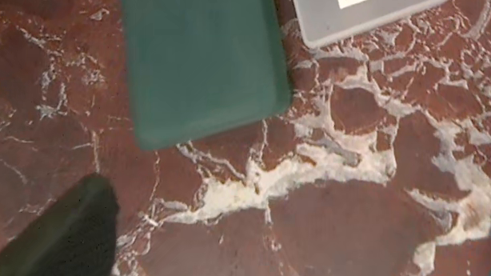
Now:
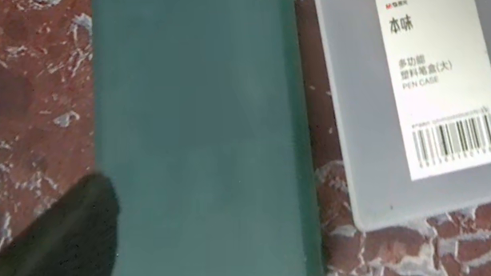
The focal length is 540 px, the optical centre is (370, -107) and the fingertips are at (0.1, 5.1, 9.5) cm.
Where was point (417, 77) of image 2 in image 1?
out of view
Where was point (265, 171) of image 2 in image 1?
[240, 16]
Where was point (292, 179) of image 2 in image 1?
[260, 21]
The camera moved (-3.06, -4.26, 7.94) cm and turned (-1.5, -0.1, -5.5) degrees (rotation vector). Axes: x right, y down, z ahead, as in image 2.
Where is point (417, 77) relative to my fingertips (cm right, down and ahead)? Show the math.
In image 1: out of view, so can't triangulate
Depth by eye ≈ 17.2 cm
Right of the camera ≈ 1.5 cm
Down from the camera ≈ 5.5 cm
From the fingertips = (right, down, depth) - fingertips = (1.5, 5.5, 17.2) - (0.1, 5.1, 9.5) = (1.4, 0.4, 7.7) cm
Would closing now pinch that exact spot? no
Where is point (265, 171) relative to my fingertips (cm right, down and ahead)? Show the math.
In image 1: (240, 16)
Lens distortion: small
Corrected for the turn = (240, 16) rotated by (1.5, 0.1, 5.5) degrees = (231, -12)
Parallax in y = -12 - 171 = -183 px
Pixels from centre = -12 - (-107) = 95 px
Depth = (focal length × move down - pixels from centre × move ahead) / parallax = (540 × (-4.26) - 95 × 7.94) / (-183) = (-2300.4 - 754.3) / (-183) = -3054.7 / (-183) = 16.7 cm
Right of the camera ≈ -3.3 cm
Down from the camera ≈ 8.0 cm
From the fingertips = (right, down, depth) - fingertips = (-3.3, 8.0, 16.7) - (0.1, 5.1, 9.5) = (-3.4, 2.9, 7.2) cm
Would closing now pinch that exact spot? no
